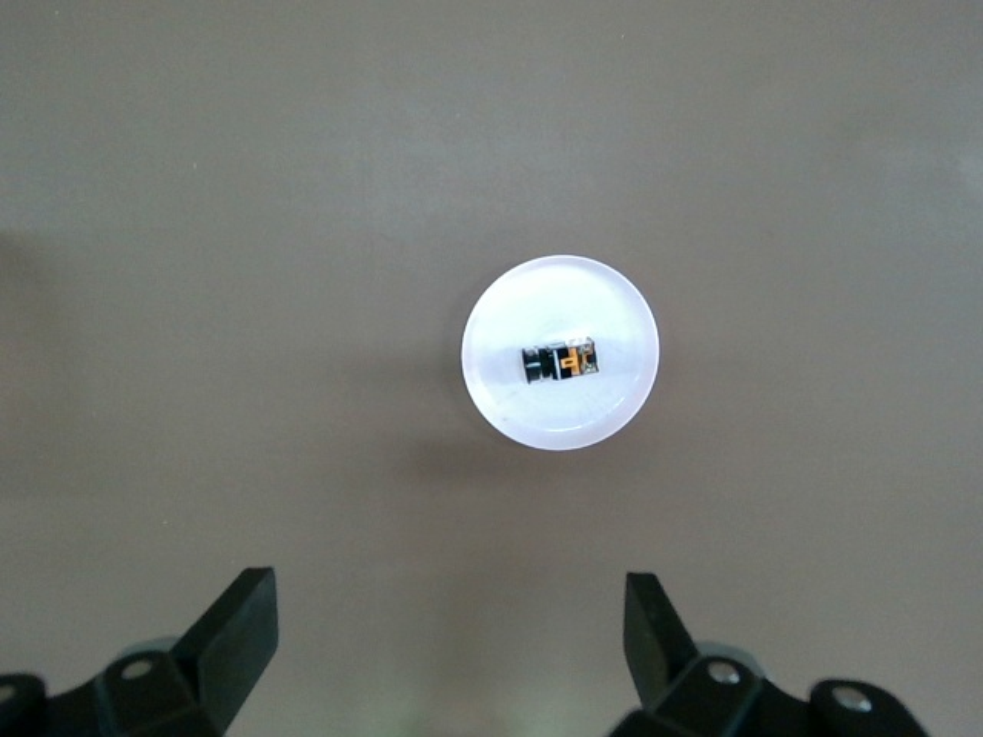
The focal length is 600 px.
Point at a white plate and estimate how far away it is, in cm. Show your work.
Location: (555, 298)
Endpoints: (490, 422), (630, 282)
Apparent size = √((630 − 490)² + (422 − 282)²) = 198 px
Actual size ≈ 18.6 cm
Depth = focal length × actual size ÷ apparent size = 600 × 18.6 ÷ 198 = 56.4 cm
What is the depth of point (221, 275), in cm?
55.5
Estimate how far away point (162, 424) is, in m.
0.581
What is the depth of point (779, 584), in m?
0.631
